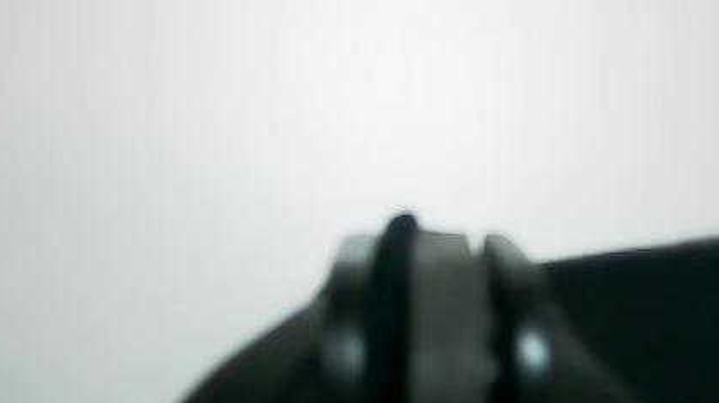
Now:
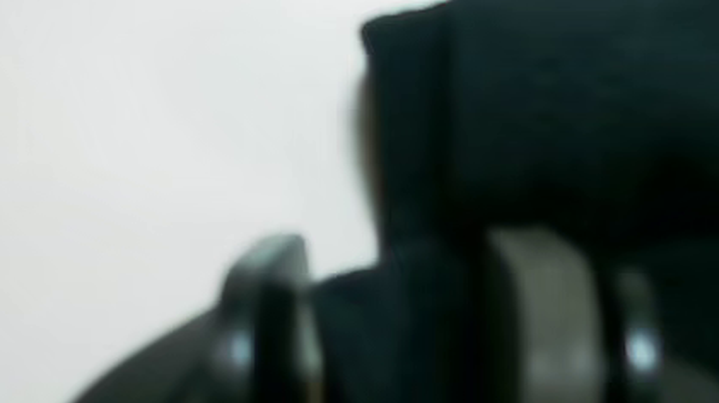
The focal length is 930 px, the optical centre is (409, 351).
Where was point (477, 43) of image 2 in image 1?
out of view
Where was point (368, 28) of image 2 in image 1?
out of view
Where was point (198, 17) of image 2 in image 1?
out of view
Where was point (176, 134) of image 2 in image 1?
out of view
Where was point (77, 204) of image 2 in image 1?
out of view
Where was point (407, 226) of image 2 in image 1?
out of view
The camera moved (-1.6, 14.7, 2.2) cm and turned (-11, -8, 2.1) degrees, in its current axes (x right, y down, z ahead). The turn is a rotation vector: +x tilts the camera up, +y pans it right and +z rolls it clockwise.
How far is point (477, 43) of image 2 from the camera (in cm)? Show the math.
Match in image 1: out of view, so can't triangulate
Depth by eye: about 11.6 cm
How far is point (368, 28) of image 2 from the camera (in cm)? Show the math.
Match in image 1: out of view, so can't triangulate
Depth by eye: about 12.4 cm
